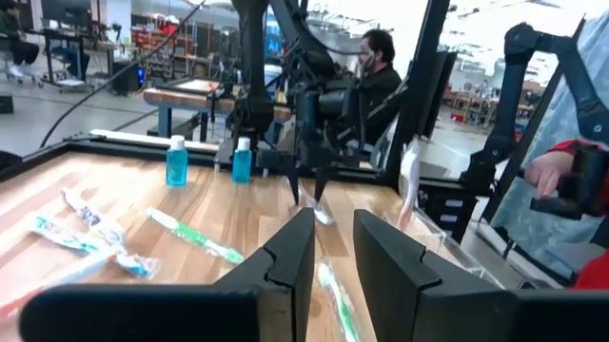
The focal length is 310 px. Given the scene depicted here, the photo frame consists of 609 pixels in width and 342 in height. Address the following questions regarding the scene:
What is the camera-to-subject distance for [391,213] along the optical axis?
0.626m

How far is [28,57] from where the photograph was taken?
413.3cm

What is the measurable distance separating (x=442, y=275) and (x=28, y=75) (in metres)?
5.891

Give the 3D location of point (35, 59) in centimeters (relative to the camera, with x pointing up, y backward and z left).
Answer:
(157.1, -418.0, 372.2)

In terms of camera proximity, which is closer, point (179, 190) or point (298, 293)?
point (298, 293)

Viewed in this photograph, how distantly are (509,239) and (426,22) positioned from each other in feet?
7.511

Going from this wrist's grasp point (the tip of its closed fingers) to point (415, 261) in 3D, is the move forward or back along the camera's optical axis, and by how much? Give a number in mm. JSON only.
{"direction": "back", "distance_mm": 42}

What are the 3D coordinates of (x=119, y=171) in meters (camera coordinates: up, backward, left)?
(0.004, -0.601, 0.369)

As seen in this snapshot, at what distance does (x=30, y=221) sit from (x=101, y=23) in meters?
4.942

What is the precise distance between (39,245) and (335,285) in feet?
1.181

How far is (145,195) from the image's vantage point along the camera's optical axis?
52.9 centimetres

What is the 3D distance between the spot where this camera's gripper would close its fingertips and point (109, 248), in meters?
0.362

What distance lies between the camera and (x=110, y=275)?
34.0 centimetres

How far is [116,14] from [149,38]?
0.496m

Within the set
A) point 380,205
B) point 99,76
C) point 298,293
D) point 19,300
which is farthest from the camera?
point 99,76

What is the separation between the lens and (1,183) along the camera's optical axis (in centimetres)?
48.3

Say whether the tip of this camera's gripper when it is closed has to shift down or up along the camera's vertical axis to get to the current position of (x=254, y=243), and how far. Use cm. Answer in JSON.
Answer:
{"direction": "down", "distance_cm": 8.2}

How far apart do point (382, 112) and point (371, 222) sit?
0.650 meters

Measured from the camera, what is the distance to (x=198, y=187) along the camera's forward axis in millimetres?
594

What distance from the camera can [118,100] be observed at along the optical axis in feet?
14.763

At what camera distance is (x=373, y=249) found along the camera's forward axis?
0.271ft

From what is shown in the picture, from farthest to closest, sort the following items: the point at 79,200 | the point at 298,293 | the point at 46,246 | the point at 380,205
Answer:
1. the point at 380,205
2. the point at 79,200
3. the point at 46,246
4. the point at 298,293

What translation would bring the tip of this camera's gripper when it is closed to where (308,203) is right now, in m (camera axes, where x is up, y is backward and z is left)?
(-0.040, -0.491, 0.007)

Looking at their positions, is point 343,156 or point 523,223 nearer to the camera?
point 343,156

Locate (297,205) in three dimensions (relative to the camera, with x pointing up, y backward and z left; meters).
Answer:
(-0.061, -0.588, 0.018)

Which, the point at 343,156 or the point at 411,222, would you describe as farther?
the point at 411,222

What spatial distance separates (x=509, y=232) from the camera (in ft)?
7.721
